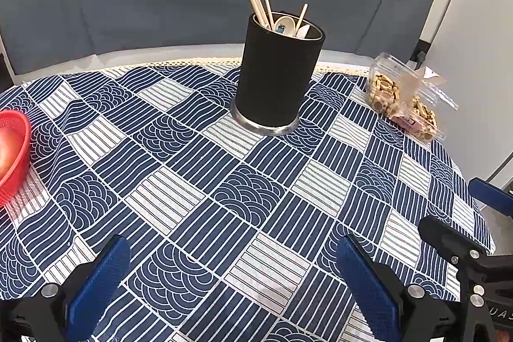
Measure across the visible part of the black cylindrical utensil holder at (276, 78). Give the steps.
Real span ≈ 9.8 cm
Edge pixels: (240, 68), (308, 82)
Span in pixels = √((308 − 240)² + (82 − 68)²) = 69 px
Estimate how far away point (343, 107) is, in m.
0.475
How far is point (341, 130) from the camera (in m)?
0.423
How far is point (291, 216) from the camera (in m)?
0.312
